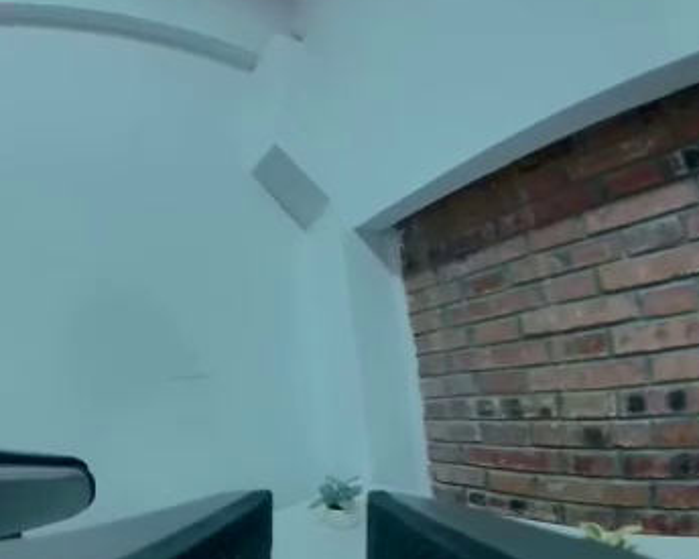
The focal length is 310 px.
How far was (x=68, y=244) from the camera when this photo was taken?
19.78 inches

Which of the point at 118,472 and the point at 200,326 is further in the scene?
the point at 200,326

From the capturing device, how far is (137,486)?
1.397ft

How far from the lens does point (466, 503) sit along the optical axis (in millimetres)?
630

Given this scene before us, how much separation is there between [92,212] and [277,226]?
18.74 inches

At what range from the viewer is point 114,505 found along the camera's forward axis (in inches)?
15.07

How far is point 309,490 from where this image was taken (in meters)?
0.65

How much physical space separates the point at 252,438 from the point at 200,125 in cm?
87.5

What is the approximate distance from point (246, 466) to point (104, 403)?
34.0 centimetres

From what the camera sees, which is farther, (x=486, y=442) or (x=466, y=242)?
(x=466, y=242)

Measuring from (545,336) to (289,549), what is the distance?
0.64 metres

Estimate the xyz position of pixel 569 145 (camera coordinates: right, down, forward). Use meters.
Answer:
(0.466, -0.299, 0.579)

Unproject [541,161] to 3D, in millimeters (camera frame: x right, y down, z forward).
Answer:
(422, -271, 628)

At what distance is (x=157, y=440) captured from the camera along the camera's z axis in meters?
0.49

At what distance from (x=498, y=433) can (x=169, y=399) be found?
73.7 cm

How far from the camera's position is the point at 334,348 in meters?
0.78

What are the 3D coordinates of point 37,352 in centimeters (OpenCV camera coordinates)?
(-58.8, 11.0, 40.0)

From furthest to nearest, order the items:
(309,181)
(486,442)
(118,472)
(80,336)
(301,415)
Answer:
(309,181)
(301,415)
(486,442)
(80,336)
(118,472)

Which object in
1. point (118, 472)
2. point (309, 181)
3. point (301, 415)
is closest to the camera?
point (118, 472)

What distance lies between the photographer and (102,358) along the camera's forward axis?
0.48 m

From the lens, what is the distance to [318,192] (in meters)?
0.82

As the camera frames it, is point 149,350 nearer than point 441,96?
Yes

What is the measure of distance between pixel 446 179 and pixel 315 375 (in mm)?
575
